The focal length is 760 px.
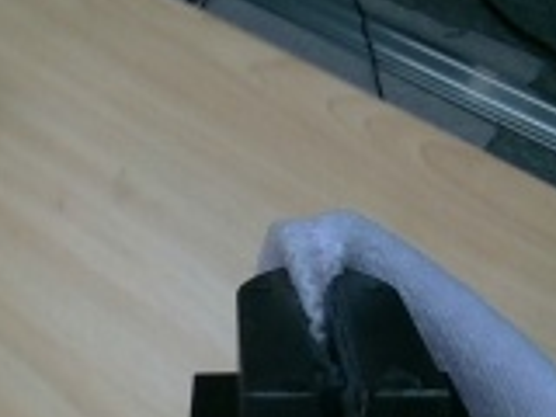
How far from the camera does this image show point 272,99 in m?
0.351

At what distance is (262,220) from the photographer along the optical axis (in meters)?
0.312

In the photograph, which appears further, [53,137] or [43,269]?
[53,137]

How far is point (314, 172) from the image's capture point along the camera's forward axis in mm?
327

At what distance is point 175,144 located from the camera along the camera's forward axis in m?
0.336

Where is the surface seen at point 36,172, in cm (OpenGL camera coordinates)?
(-10.5, 1.6, -32.6)

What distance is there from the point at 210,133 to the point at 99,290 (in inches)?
3.52

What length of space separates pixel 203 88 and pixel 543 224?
0.162 metres

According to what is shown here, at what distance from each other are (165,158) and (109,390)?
0.358 feet

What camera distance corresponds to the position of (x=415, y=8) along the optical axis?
1.345 metres

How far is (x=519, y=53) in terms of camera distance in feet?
4.219

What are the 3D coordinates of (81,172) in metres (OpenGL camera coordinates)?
(-0.085, 0.016, -0.326)

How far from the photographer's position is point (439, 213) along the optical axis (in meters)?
0.315

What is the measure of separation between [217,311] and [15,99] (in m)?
0.148

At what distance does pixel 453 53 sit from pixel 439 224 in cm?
102.8

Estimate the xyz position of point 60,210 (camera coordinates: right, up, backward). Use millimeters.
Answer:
(-92, -1, -315)

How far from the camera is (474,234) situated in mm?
309

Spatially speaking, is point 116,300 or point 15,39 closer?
point 116,300

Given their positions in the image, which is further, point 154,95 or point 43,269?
point 154,95

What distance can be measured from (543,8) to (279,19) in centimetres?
45.1

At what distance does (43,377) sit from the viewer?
0.889 ft
